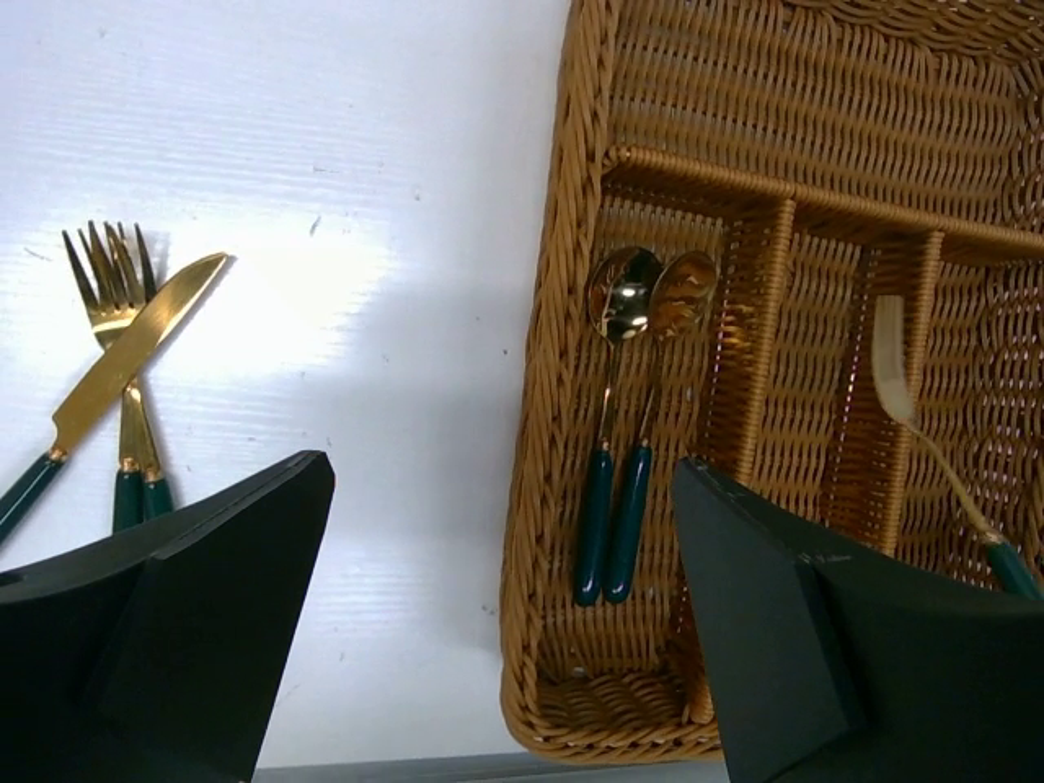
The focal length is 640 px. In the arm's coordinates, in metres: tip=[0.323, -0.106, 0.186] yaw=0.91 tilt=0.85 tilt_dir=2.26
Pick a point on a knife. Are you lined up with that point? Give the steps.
Knife: pixel (123, 367)
Going straight down, the gripper lands at: (424, 407)
Gap right in the picture ≈ -0.133 m
Gap up in the picture ≈ 0.020 m
Picture right, in the arm's axes = (cos(yaw), sin(yaw)) = (cos(0.91), sin(0.91)) = (0.614, 0.790)
Picture up, in the arm's axes = (-sin(yaw), cos(yaw)) = (-0.790, 0.614)
Move = gap right * picture right + gap up * picture up = -0.133 * (0.614, 0.790) + 0.020 * (-0.790, 0.614) = (-0.097, -0.093) m
Target = tip + move = (0.323, -0.106) + (-0.097, -0.093) = (0.226, -0.199) m
Distance to move = sqrt((-0.097)^2 + (-0.093)^2) = 0.134 m
Lined up (within 0.02 m)? 0.134 >= 0.02, so no
